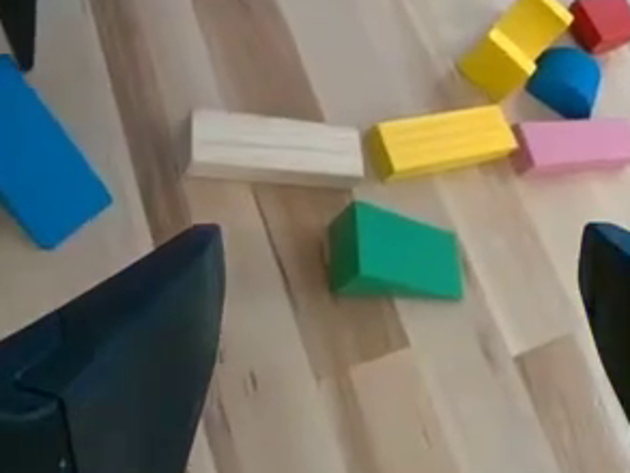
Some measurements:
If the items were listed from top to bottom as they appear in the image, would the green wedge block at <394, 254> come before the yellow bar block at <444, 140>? no
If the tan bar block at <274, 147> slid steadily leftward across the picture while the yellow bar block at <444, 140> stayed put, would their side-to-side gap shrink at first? no
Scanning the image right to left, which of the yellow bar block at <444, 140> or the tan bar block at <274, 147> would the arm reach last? the tan bar block
